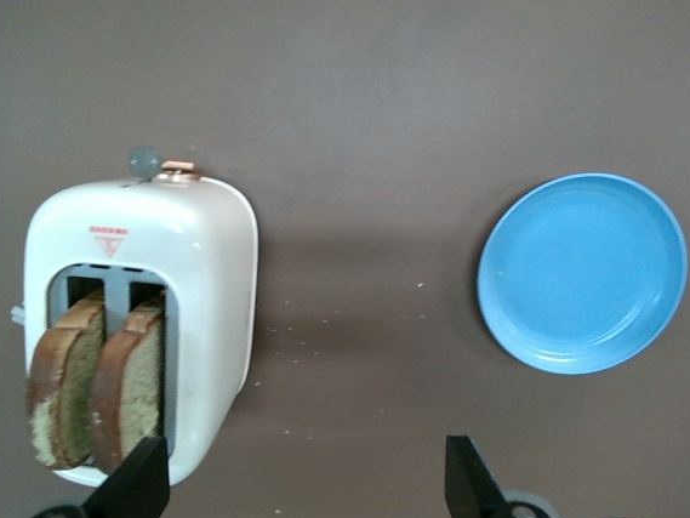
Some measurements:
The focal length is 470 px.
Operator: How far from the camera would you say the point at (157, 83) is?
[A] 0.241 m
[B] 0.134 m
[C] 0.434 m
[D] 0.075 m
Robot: C
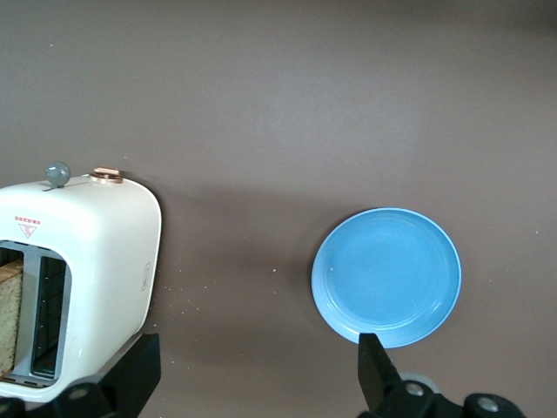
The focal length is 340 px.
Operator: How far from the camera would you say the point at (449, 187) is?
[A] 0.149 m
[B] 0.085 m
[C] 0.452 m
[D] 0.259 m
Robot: C
